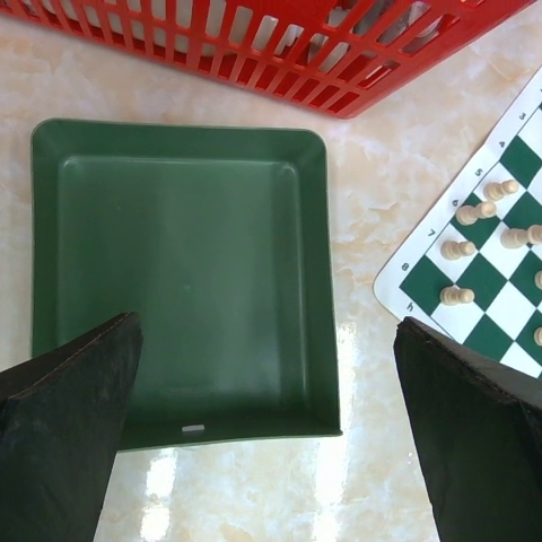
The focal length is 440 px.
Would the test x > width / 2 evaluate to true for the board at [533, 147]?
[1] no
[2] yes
2
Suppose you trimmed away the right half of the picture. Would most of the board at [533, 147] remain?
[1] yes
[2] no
2
